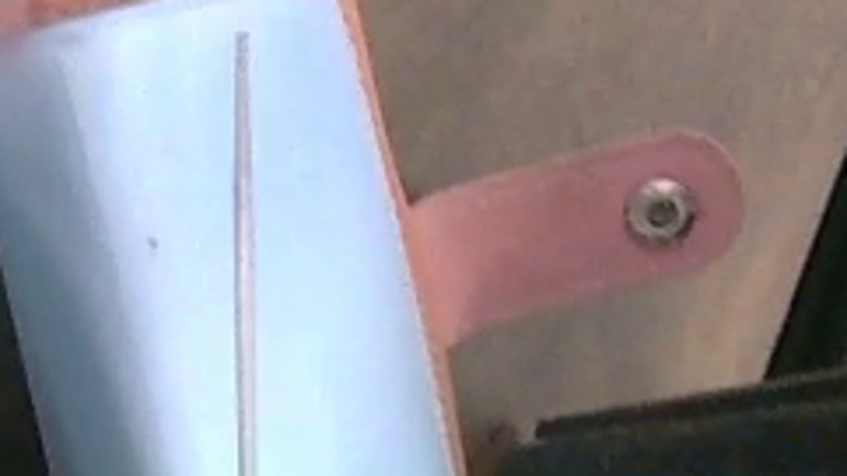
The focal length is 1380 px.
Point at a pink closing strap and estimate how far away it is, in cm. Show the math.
Location: (537, 236)
Edges: (556, 158), (597, 292)
Size in pixels = sqrt((597 - 556)**2 + (292 - 158)**2) = 140 px
Actual size ~ 2.1 cm
Depth = focal length * actual size / size in pixels = 1380 * 2.1 / 140 = 20.7 cm
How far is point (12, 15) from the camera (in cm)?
13.2
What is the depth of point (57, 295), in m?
0.121
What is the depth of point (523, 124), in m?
0.229
